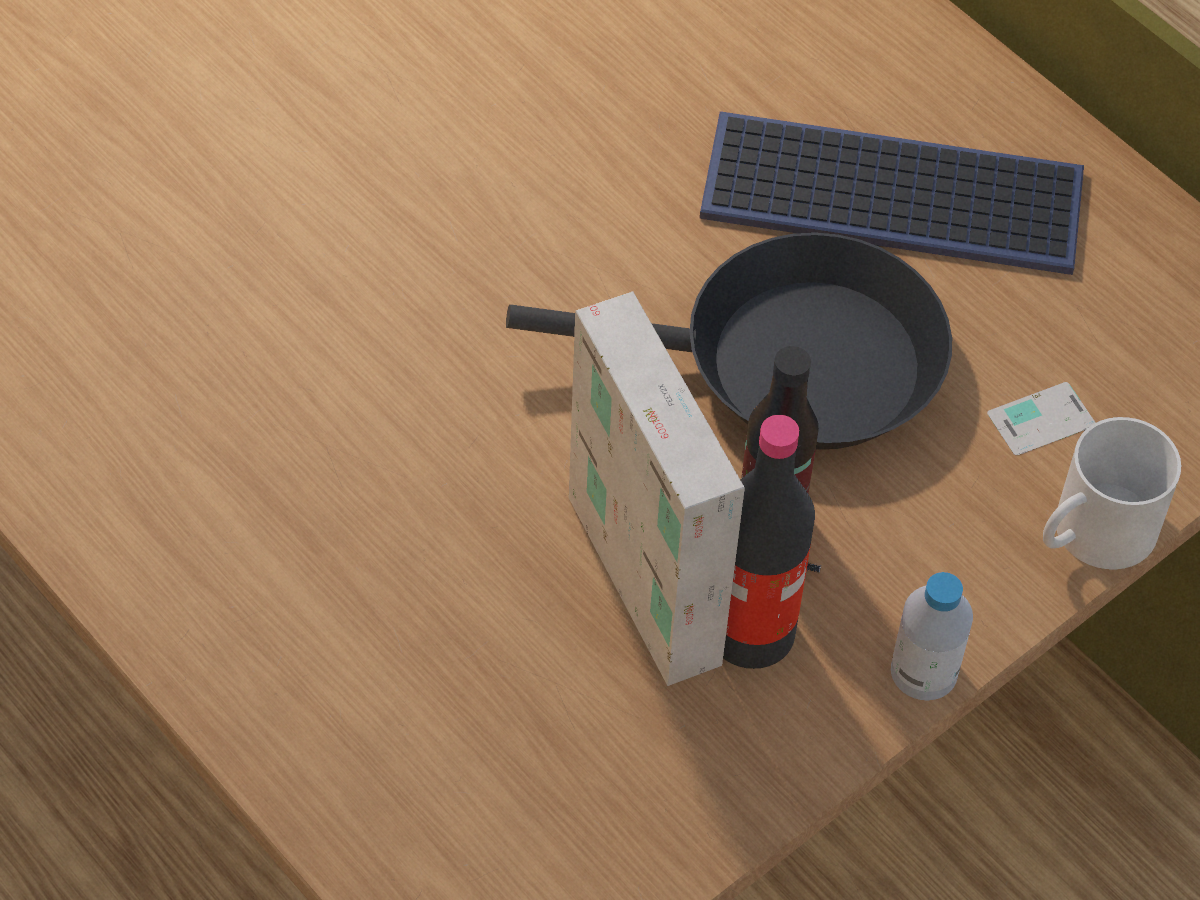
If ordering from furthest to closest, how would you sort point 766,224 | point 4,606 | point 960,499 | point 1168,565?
point 4,606 > point 1168,565 > point 766,224 > point 960,499

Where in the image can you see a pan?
[821,310]

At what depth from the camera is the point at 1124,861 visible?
3262 mm

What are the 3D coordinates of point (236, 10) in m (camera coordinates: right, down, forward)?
(-0.366, -0.442, 2.826)

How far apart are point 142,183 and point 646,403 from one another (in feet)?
2.308

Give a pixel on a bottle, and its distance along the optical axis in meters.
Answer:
(770, 552), 2.255 meters

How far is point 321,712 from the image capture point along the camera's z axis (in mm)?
2370

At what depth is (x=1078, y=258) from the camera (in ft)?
8.776

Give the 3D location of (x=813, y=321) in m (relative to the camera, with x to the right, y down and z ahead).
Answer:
(0.199, -0.120, 2.617)

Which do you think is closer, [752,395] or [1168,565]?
[752,395]

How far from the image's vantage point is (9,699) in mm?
3342

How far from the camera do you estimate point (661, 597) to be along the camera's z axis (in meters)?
2.318

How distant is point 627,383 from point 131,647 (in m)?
0.505

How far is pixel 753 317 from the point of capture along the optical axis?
2618 millimetres

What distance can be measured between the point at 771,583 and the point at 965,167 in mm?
606

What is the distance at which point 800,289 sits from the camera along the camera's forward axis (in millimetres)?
2639

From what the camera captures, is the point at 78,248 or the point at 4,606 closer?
the point at 78,248

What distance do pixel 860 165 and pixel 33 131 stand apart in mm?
803

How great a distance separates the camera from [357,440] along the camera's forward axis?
99.62 inches
